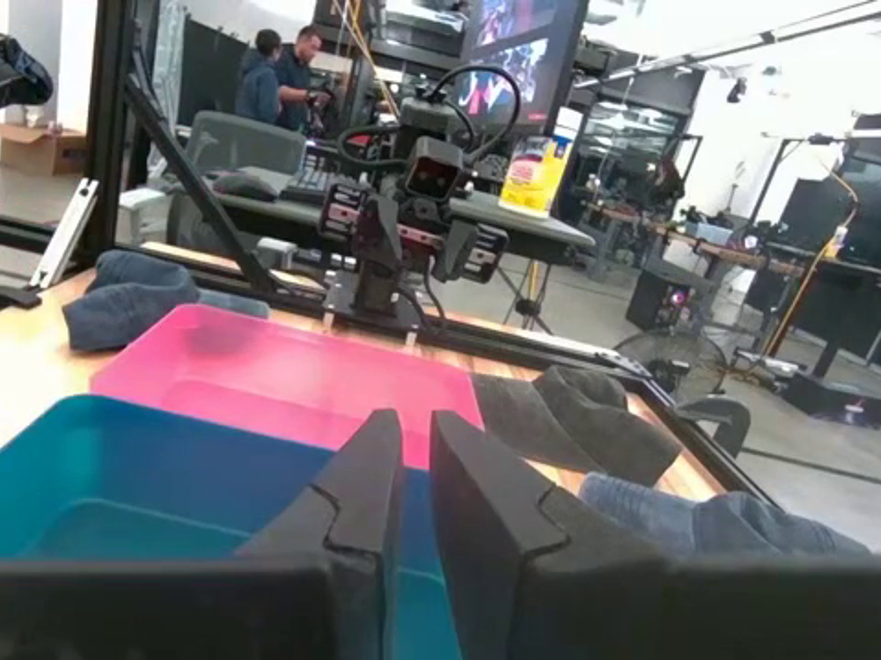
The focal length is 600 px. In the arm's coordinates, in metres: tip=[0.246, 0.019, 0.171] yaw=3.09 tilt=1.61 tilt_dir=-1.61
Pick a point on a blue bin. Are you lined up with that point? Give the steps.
Blue bin: at (57, 534)
Spot straight below the gripper: below the image
Offset right in the image ≈ -0.142 m
Offset up in the image ≈ 0.181 m
Image right, in the arm's axes = (cos(yaw), sin(yaw)) = (cos(3.09), sin(3.09)) = (-0.999, 0.052)
Image up, in the arm's axes = (-sin(yaw), cos(yaw)) = (-0.052, -0.999)
Move = offset right × image right + offset up × image up = -0.142 × (-0.999, 0.052) + 0.181 × (-0.052, -0.999) = (0.132, -0.188) m
Goal = tip + move = (0.246, 0.019) + (0.132, -0.188) = (0.378, -0.169) m
Distance to move = √(0.132² + (-0.188)²) = 0.230 m
Lined up (within 0.02 m)? 0.230 ≥ 0.02, so no
